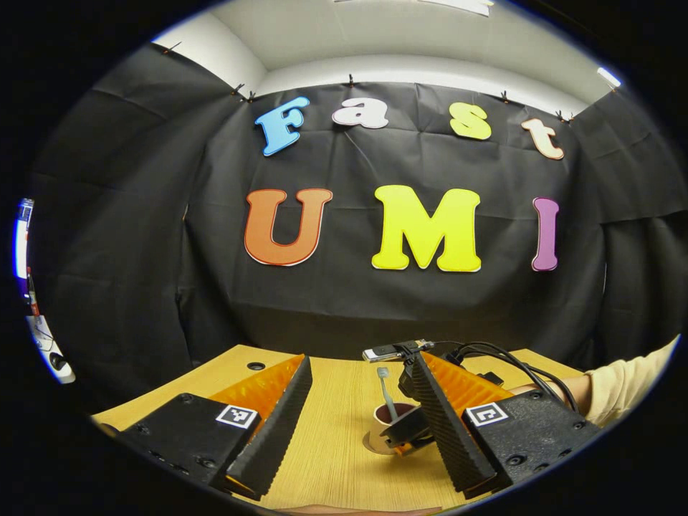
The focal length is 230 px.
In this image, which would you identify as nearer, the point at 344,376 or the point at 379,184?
the point at 344,376

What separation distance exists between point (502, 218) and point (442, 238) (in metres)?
0.236

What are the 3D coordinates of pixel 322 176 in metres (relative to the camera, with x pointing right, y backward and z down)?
(-0.078, -0.730, -0.313)

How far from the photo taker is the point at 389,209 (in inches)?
26.97

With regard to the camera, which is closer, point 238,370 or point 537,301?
point 238,370

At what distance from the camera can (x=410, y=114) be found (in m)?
0.712

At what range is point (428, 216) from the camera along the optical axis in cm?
66.5

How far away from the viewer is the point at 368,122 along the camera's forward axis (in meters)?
0.737

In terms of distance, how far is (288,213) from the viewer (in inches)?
28.08

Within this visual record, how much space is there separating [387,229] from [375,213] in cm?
7.1

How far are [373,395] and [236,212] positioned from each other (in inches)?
28.28

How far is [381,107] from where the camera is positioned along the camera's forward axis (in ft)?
2.407

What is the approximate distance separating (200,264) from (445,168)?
35.24 inches

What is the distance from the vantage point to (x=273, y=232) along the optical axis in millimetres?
702

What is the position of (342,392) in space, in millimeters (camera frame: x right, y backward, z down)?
(-9, -438, 346)

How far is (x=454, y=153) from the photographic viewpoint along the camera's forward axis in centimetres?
67.6

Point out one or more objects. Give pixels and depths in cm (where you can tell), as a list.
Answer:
- brown coaster (369,447)
- cup (384,416): 24.8 cm
